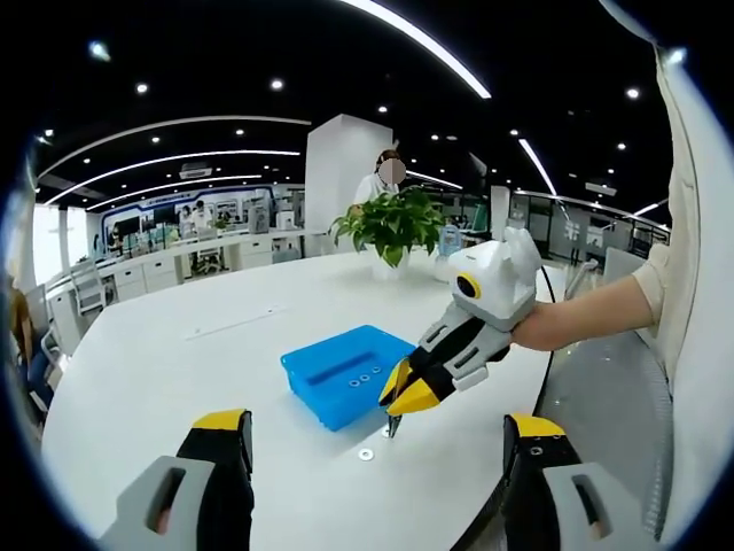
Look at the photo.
Does the camera see the spot at (387, 330) at a greater distance than the spot at (556, 193)? Yes or no? Answer: no
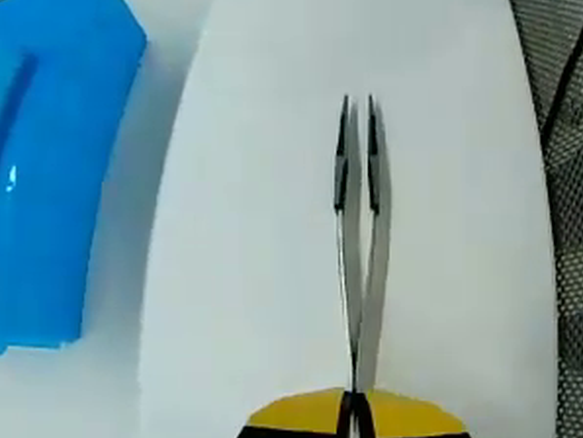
Does the camera see the spot at (272, 329) at a greater distance than the spot at (433, 425)? Yes or no? Answer: yes
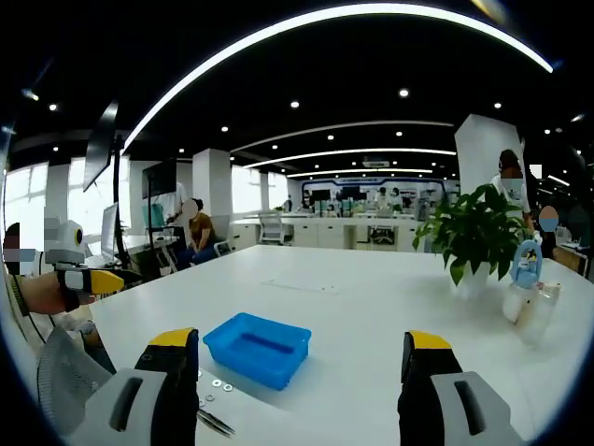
Does the camera see the spot at (459, 283) at a greater distance than the spot at (439, 193)? Yes or no? Answer: no
